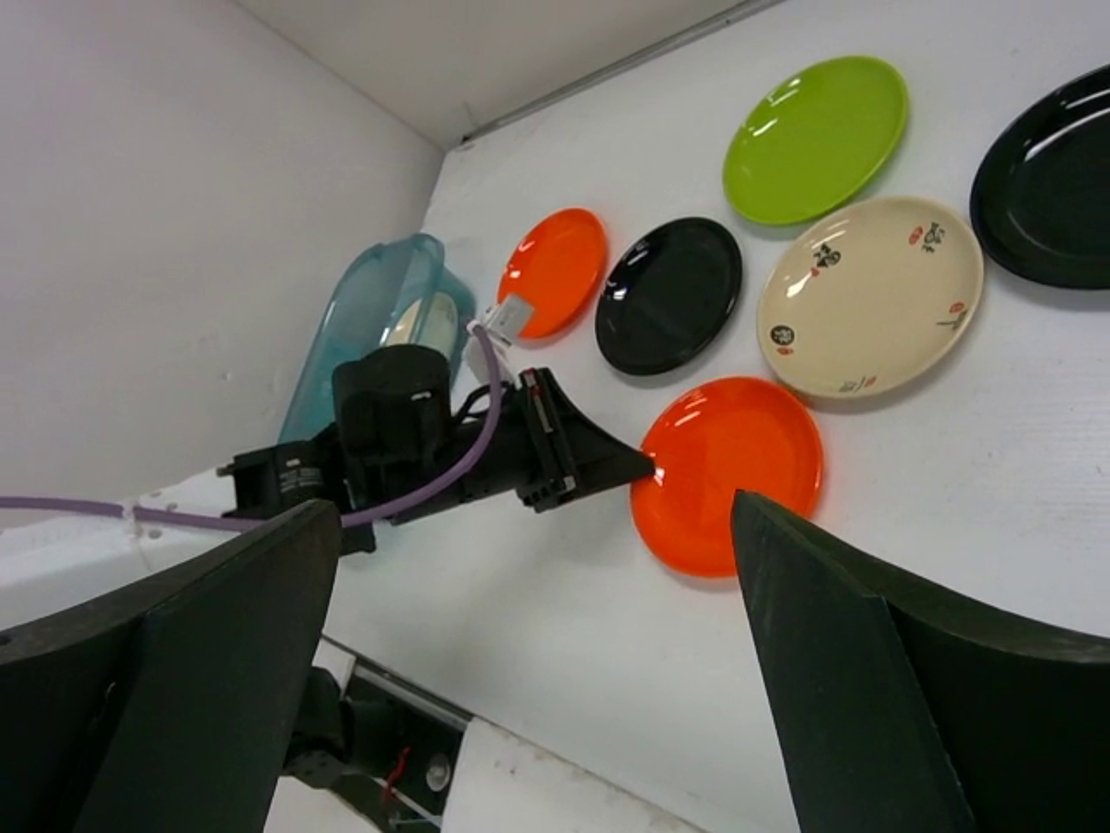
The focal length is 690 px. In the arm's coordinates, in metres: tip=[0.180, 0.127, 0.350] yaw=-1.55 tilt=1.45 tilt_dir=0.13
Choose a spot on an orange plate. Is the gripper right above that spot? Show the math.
Orange plate: at (737, 432)
Going straight down, the gripper lands at: (967, 687)
Gap right in the image ≈ -0.100 m
Gap up in the image ≈ 0.188 m
Image right, in the arm's axes = (cos(yaw), sin(yaw)) = (cos(-1.55), sin(-1.55)) = (0.021, -1.000)
Image up, in the arm's axes = (-sin(yaw), cos(yaw)) = (1.000, 0.021)
Move = gap right * image right + gap up * image up = -0.100 * (0.021, -1.000) + 0.188 * (1.000, 0.021) = (0.186, 0.104) m
Goal = tip + move = (0.180, 0.127) + (0.186, 0.104) = (0.366, 0.231) m
Distance to move = sqrt(0.186^2 + 0.104^2) = 0.213 m
Lined up (within 0.02 m)? 0.213 >= 0.02, so no
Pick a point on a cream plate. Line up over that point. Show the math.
Cream plate: at (873, 294)
Going straight down, the gripper lands at: (967, 687)
Gap right in the image ≈ 0.015 m, ignoring height (the point only appears left of the landing spot because of the viewpoint)
Gap up in the image ≈ 0.254 m
Image right, in the arm's axes = (cos(yaw), sin(yaw)) = (cos(-1.55), sin(-1.55)) = (0.021, -1.000)
Image up, in the arm's axes = (-sin(yaw), cos(yaw)) = (1.000, 0.021)
Move = gap right * image right + gap up * image up = 0.015 * (0.021, -1.000) + 0.254 * (1.000, 0.021) = (0.254, -0.010) m
Goal = tip + move = (0.180, 0.127) + (0.254, -0.010) = (0.434, 0.117) m
Distance to move = sqrt(0.254^2 + (-0.010)^2) = 0.254 m
Already lined up (within 0.02 m)? 0.254 >= 0.02, so no
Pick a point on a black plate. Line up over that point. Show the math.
Black plate: at (1043, 181)
Going straight down, the gripper lands at: (967, 687)
Gap right in the image ≈ 0.127 m
Gap up in the image ≈ 0.276 m
Image right, in the arm's axes = (cos(yaw), sin(yaw)) = (cos(-1.55), sin(-1.55)) = (0.021, -1.000)
Image up, in the arm's axes = (-sin(yaw), cos(yaw)) = (1.000, 0.021)
Move = gap right * image right + gap up * image up = 0.127 * (0.021, -1.000) + 0.276 * (1.000, 0.021) = (0.279, -0.121) m
Goal = tip + move = (0.180, 0.127) + (0.279, -0.121) = (0.459, 0.006) m
Distance to move = sqrt(0.279^2 + (-0.121)^2) = 0.304 m
Already lined up (within 0.02 m)? 0.304 >= 0.02, so no
